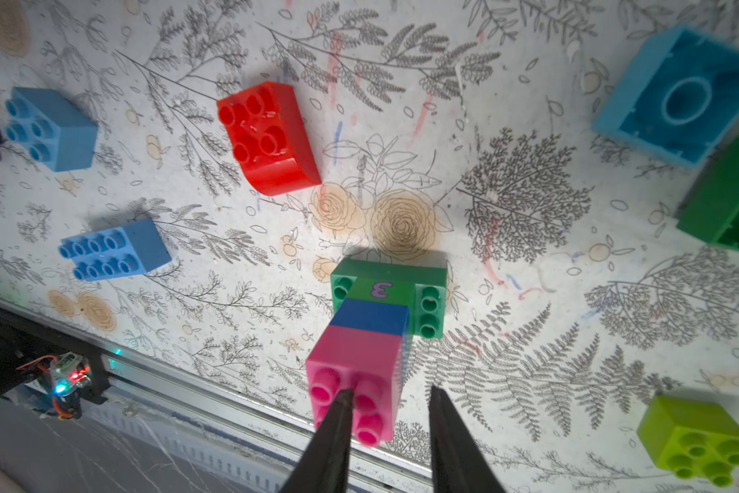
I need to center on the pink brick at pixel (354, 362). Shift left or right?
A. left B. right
A. left
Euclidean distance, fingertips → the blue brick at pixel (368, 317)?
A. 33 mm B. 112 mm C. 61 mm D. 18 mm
A. 33 mm
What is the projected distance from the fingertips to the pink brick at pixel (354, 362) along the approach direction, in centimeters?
0.6 cm
